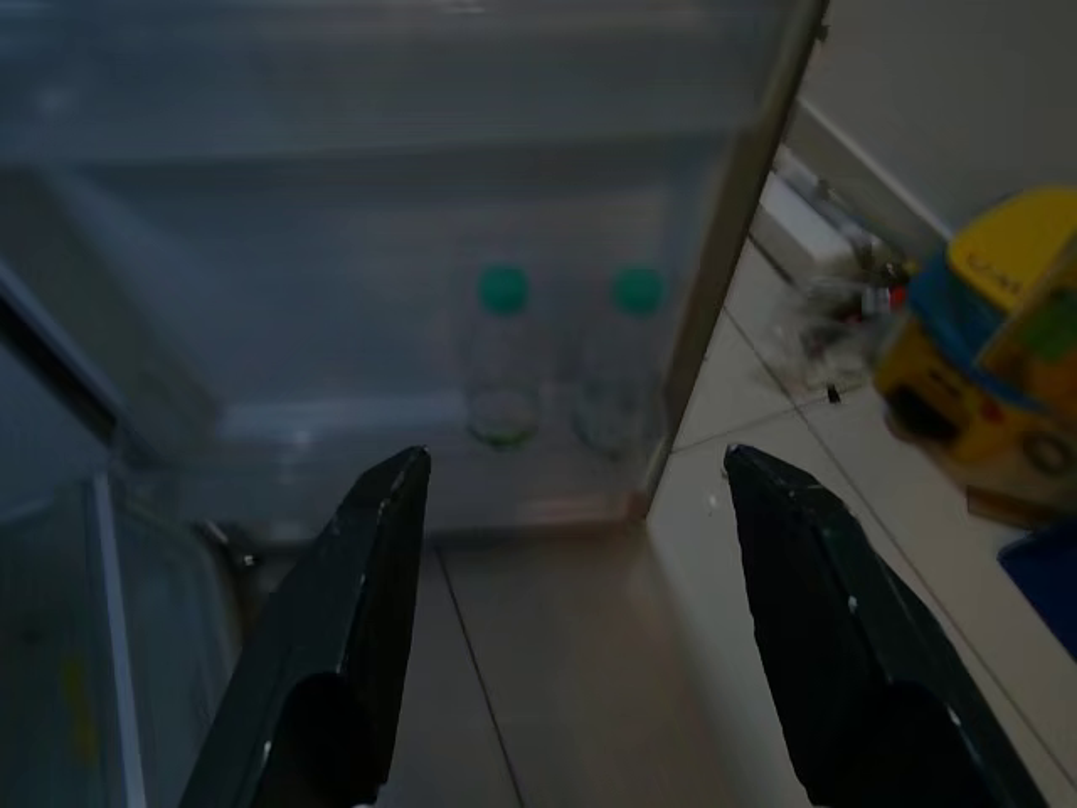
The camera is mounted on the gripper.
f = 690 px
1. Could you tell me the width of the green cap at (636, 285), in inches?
1.2 in
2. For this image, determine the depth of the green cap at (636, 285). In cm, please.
42.4 cm
